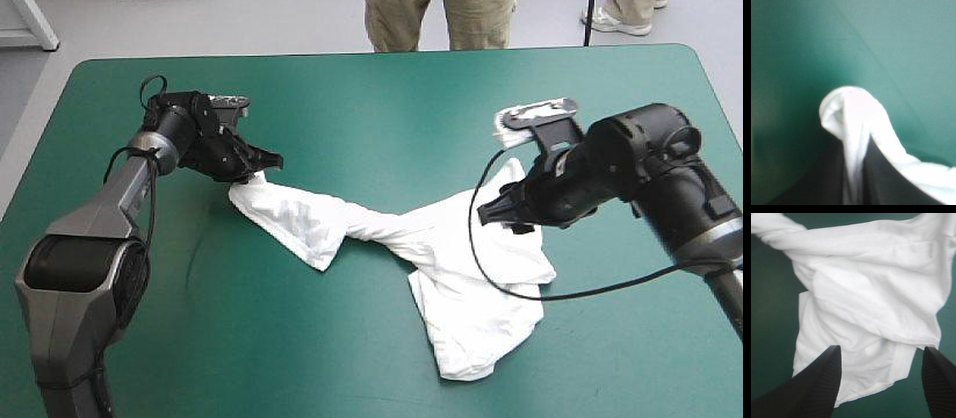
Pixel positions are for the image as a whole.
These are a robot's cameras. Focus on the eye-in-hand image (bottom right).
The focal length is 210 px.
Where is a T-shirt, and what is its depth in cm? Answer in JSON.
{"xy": [871, 289], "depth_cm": 29.6}
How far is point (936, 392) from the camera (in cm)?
9.7
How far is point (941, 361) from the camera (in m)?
0.099
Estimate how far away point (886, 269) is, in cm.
29.7
